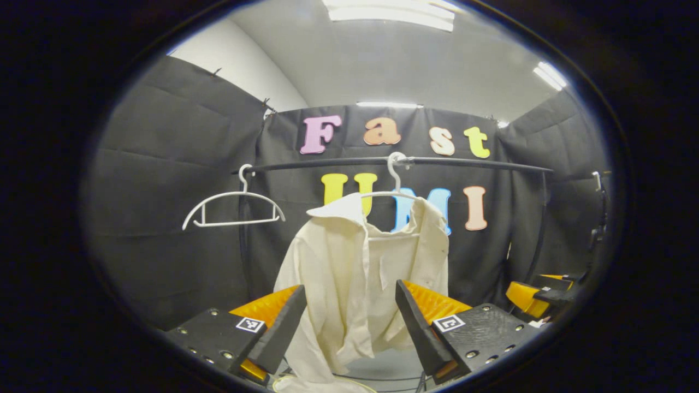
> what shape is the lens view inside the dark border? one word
Oval
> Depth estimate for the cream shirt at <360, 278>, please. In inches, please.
Around 10.3 in
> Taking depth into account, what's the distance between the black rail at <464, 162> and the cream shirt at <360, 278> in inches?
Around 14.2 in
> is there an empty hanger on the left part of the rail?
Yes, a white hanger with nothing on it hangs on the left.
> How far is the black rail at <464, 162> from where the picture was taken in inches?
Around 13.4 in
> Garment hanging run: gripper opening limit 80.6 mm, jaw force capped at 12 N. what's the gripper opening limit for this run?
The gripper opening limit is 80.6 mm.
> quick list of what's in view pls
Shirt, hangers, rail, colored letters, gripper jaws, black curtains, ceiling lights
